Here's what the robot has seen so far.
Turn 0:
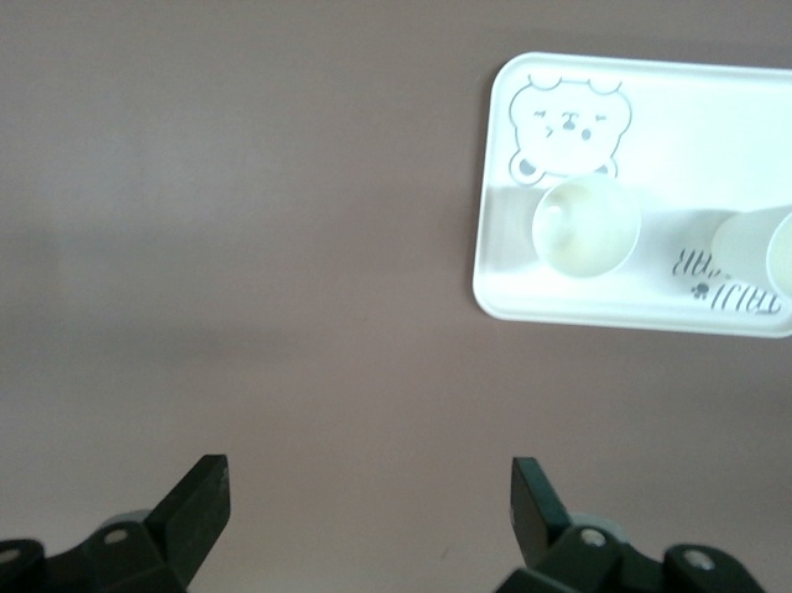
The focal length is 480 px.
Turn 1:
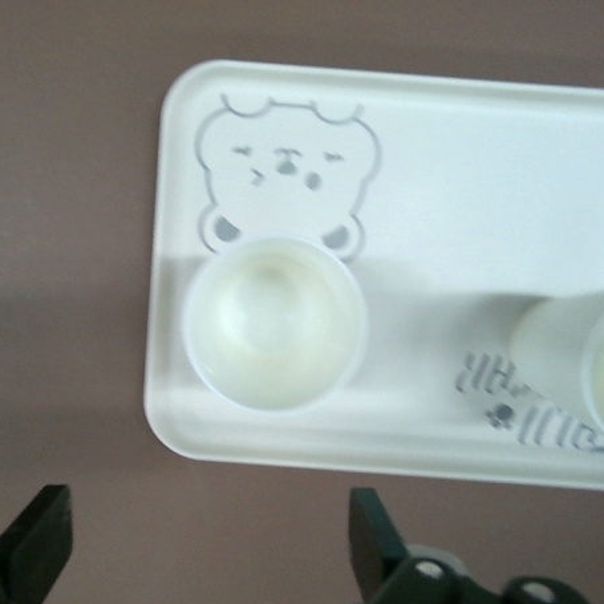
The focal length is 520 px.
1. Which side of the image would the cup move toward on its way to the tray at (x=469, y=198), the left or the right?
Right.
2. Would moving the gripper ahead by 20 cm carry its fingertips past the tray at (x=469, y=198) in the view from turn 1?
Yes.
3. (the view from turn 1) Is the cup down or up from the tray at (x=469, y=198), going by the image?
Down.
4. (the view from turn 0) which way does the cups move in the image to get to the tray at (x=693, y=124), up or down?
Up.
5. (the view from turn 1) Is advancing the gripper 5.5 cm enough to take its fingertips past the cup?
No.
